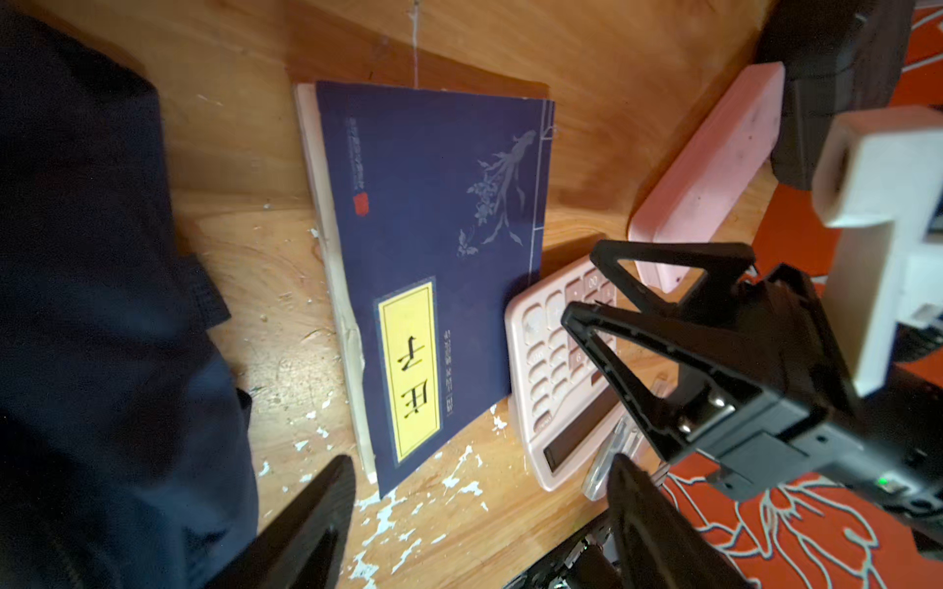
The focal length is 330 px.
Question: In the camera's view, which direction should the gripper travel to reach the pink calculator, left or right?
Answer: right

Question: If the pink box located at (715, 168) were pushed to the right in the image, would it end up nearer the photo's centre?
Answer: no

